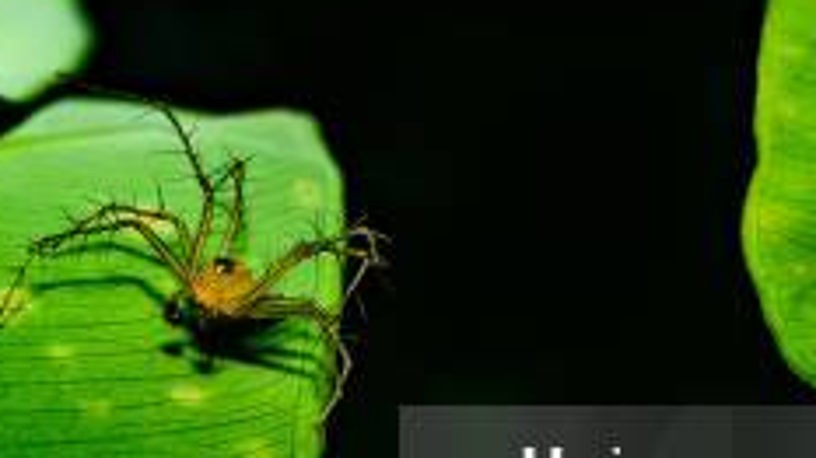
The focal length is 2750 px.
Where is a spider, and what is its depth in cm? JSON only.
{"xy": [215, 263], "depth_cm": 14.9}
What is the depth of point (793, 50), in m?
0.155
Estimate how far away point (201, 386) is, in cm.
14.7
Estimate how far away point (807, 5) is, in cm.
15.5
